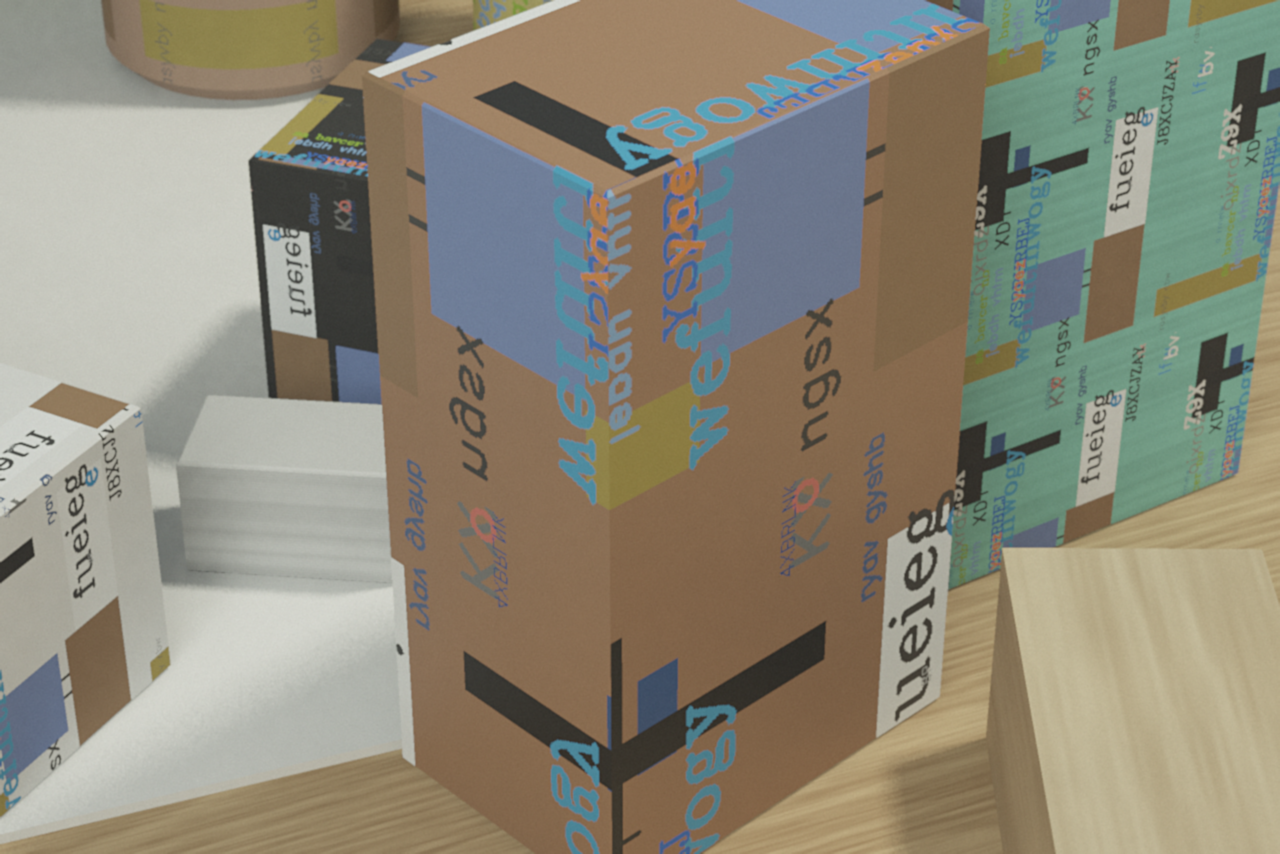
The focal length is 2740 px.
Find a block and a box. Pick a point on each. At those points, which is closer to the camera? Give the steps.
Block: at (286, 490), depth ≈ 58.2 cm
Box: at (670, 399), depth ≈ 46.1 cm
Depths: 46.1 < 58.2
Closer: box
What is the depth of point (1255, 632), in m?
0.505
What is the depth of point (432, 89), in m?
0.460
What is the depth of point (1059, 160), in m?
0.551
